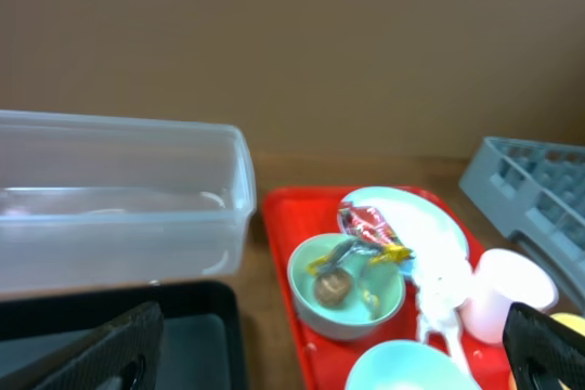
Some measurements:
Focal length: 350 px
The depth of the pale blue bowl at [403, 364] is 309 mm.
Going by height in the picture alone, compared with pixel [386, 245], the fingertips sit lower.
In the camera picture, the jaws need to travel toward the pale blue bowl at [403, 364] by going down.
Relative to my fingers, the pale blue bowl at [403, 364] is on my right.
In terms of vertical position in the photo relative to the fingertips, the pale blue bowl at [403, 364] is further down.
